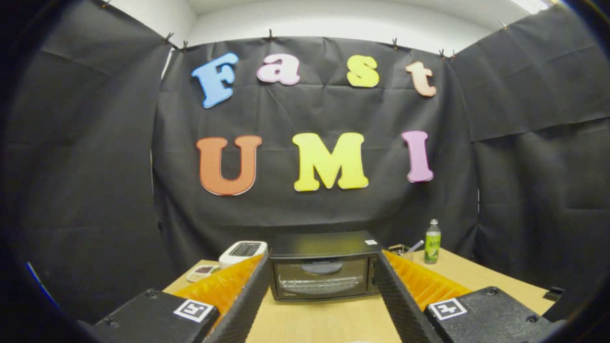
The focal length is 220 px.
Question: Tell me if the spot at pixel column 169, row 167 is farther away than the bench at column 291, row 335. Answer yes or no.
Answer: yes

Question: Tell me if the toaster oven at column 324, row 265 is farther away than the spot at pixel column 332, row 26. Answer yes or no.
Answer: no

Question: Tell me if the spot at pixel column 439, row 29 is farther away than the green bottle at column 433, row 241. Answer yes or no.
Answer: yes

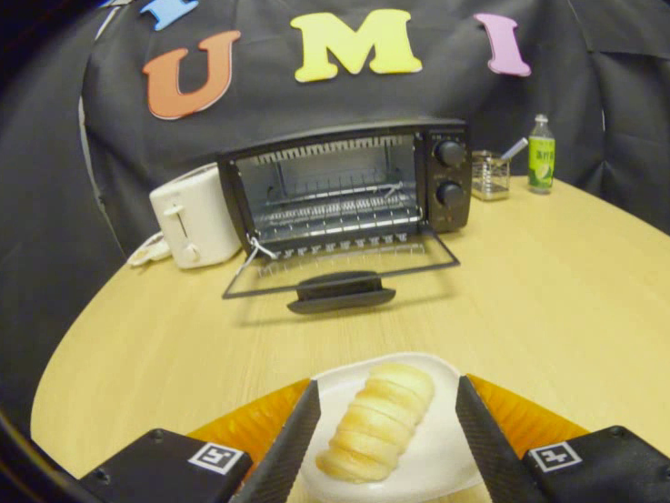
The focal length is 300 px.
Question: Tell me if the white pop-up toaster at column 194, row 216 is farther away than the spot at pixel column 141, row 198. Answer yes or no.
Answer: no

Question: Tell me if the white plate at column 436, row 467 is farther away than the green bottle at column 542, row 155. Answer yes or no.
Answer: no

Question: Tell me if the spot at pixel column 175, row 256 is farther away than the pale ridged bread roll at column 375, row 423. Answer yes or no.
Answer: yes

